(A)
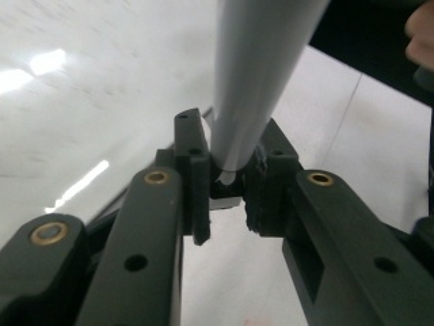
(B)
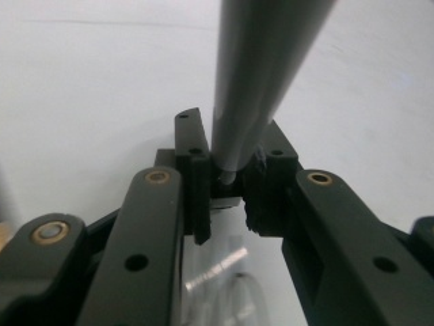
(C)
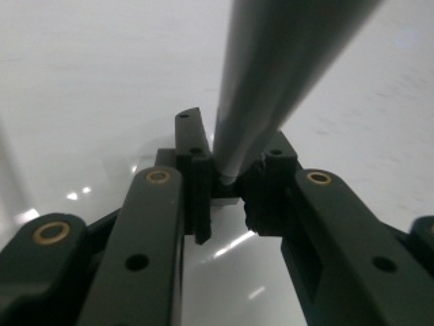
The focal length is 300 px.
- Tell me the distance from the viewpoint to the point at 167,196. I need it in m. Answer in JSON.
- {"estimate_m": 0.071}
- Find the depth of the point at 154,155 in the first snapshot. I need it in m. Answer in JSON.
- {"estimate_m": 0.193}
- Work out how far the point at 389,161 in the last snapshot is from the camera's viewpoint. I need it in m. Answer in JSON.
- {"estimate_m": 0.169}
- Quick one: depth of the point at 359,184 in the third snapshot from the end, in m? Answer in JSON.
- {"estimate_m": 0.289}
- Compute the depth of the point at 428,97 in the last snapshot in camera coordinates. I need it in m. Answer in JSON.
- {"estimate_m": 0.201}
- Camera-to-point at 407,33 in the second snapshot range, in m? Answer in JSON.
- {"estimate_m": 0.235}
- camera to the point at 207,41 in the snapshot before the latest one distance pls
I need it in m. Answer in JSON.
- {"estimate_m": 0.137}
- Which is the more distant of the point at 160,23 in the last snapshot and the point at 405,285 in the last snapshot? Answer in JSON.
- {"estimate": "point at 160,23 in the last snapshot"}
